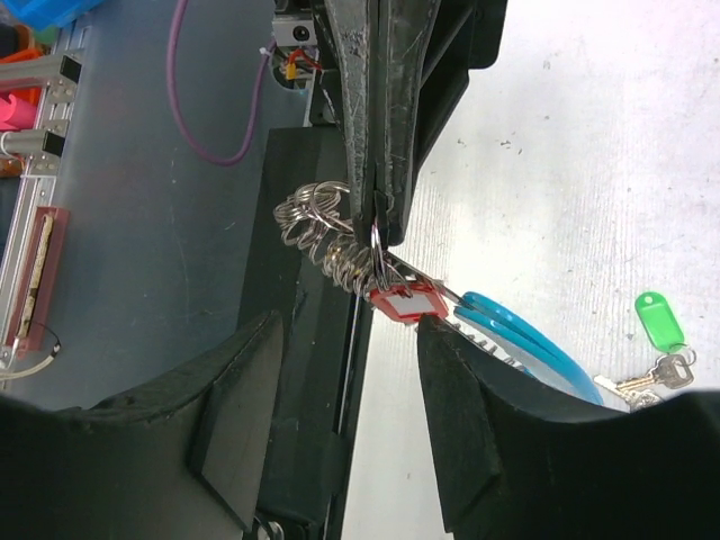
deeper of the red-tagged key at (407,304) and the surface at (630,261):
the surface at (630,261)
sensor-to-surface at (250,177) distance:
20.6in
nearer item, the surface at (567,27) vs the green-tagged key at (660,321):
the green-tagged key at (660,321)
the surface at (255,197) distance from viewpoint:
20.3in
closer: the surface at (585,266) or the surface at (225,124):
the surface at (585,266)
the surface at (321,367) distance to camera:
17.8in
